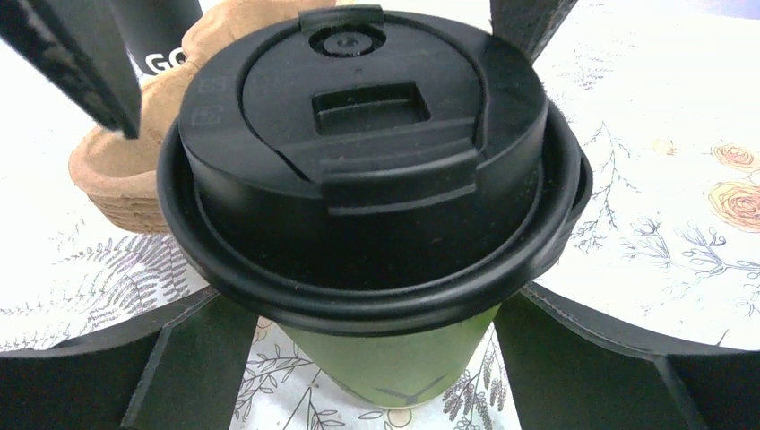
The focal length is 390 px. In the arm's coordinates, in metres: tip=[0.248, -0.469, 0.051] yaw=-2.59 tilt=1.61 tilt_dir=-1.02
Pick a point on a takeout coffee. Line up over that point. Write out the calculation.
Takeout coffee: at (363, 161)
Going straight down, the gripper lands at: (376, 267)
Offset right in the image ~ 0.007 m (as if seen from straight overhead; perspective puts the point's pixel left of the landing spot)
Offset up in the image ~ -0.038 m (as if seen from straight overhead; perspective puts the point's pixel above the landing spot)
Image right, in the arm's axes = (cos(yaw), sin(yaw)) = (cos(-2.59), sin(-2.59)) = (-0.852, -0.524)
Image up, in the arm's axes = (-sin(yaw), cos(yaw)) = (0.524, -0.852)
Move = offset right * image right + offset up * image up = 0.007 * (-0.852, -0.524) + (-0.038) * (0.524, -0.852) = (-0.026, 0.029) m
Goal = tip + move = (0.248, -0.469) + (-0.026, 0.029) = (0.222, -0.440) m
Length of the move = sqrt((-0.026)**2 + 0.029**2) = 0.039 m
Lined up before moving (within 0.02 m)? 0.039 >= 0.02, so no
